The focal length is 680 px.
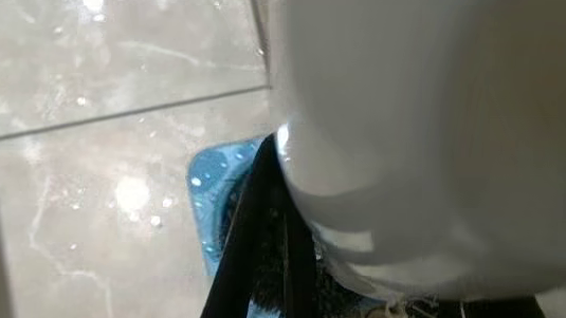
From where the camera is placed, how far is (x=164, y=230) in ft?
1.708

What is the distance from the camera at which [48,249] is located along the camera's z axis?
0.509 m

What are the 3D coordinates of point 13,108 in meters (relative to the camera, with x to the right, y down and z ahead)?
(-0.200, -0.037, 0.508)

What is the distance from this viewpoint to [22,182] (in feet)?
1.665

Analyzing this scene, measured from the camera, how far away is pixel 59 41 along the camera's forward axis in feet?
1.686

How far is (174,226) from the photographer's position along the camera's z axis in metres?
0.522

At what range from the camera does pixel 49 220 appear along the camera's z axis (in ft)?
1.671

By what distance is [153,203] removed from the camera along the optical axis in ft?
1.707

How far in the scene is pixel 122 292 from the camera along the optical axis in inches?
20.26

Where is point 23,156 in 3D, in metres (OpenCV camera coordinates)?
(-0.193, -0.001, 0.508)

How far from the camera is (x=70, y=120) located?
1.684ft

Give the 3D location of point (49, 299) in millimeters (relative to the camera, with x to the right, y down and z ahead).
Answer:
(-176, 106, 509)

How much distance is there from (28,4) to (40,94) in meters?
0.067
